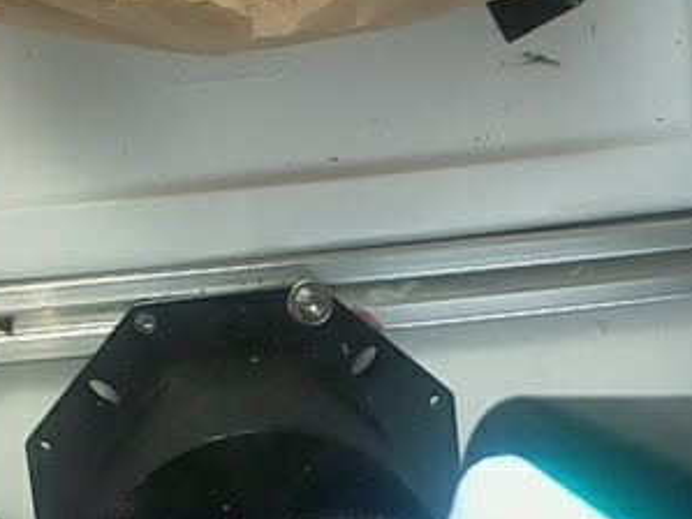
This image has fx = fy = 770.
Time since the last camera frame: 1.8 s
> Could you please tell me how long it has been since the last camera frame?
1.8 s
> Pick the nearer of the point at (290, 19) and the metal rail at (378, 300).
It looks like the point at (290, 19) is nearer.
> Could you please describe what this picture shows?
A black plate with holes and a round metal fastener sits against a silvery metal rail on a pale surface, with brown paper-like material at the top and a bright, teal-edged object at the lower right.
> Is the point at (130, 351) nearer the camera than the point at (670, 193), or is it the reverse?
Should be the point at (130, 351).
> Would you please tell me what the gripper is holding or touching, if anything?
No gripper can be clearly made out, so I can't tell
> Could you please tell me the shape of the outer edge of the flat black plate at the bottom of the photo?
Angular, like part of an octagon
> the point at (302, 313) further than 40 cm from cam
no
